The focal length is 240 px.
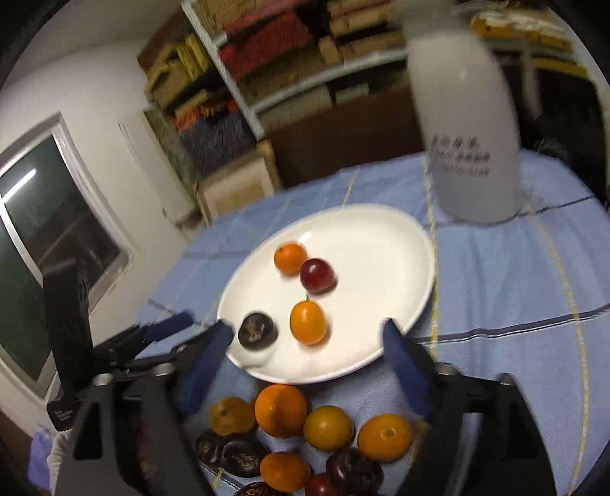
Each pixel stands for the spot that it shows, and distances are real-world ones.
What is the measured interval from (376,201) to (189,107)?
1.464 meters

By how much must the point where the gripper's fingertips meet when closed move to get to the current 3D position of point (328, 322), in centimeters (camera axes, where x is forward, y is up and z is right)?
(10.6, -2.8, 2.2)

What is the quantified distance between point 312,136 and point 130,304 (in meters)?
1.350

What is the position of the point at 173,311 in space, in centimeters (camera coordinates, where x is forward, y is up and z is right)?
(40.2, -10.1, -26.2)

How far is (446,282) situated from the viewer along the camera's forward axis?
209 mm

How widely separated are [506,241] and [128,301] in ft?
5.087

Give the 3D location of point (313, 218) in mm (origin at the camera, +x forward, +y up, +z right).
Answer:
(355, 64, 11)

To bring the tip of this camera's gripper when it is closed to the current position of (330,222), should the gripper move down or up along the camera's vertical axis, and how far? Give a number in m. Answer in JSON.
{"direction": "up", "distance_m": 0.092}

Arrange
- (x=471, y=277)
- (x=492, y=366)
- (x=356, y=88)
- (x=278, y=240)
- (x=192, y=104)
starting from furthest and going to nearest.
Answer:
1. (x=192, y=104)
2. (x=356, y=88)
3. (x=278, y=240)
4. (x=471, y=277)
5. (x=492, y=366)

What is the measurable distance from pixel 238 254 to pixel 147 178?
1197 mm

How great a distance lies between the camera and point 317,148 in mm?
1030

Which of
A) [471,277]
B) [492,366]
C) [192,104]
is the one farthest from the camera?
[192,104]

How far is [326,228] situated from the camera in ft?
1.133

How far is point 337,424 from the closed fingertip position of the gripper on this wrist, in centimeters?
7.7

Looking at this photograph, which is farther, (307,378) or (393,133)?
(393,133)

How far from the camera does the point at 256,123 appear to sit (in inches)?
41.99

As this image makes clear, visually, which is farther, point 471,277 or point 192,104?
point 192,104

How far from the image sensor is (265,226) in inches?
19.74

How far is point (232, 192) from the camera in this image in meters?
1.284

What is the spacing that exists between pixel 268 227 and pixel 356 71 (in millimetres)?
894

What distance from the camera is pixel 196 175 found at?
4.789 feet

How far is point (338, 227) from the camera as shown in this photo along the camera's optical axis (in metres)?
0.336

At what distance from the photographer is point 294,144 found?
105.0 cm

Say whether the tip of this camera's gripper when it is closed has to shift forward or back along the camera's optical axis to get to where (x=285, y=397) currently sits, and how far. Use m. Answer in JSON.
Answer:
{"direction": "forward", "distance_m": 0.023}

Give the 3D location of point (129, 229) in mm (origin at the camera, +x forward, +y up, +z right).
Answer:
(1072, 177, -1028)

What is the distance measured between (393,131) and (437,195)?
2.518 feet

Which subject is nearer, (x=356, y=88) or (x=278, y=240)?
(x=278, y=240)
